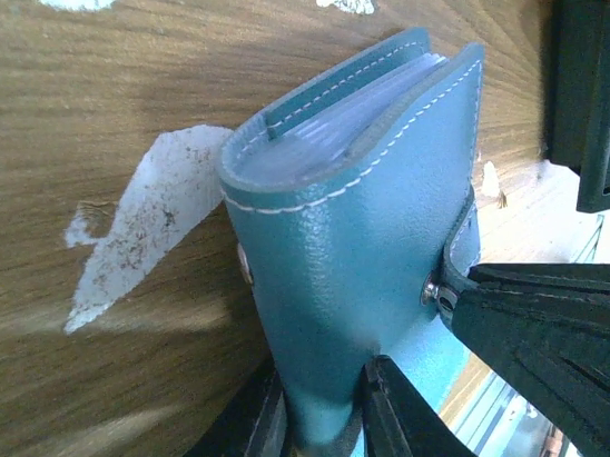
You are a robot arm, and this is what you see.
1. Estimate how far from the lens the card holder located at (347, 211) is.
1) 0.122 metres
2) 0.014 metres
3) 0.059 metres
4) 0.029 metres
3) 0.059 metres
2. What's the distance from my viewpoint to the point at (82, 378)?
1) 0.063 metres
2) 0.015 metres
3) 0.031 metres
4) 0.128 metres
1) 0.063 metres
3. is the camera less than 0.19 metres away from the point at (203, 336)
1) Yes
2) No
1) Yes
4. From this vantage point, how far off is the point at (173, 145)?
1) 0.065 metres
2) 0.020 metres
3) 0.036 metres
1) 0.065 metres
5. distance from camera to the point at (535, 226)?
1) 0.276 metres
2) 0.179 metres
1) 0.276 metres
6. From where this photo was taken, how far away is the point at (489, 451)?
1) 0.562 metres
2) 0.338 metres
2) 0.338 metres
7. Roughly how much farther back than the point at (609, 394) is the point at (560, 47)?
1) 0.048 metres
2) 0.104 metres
2) 0.104 metres
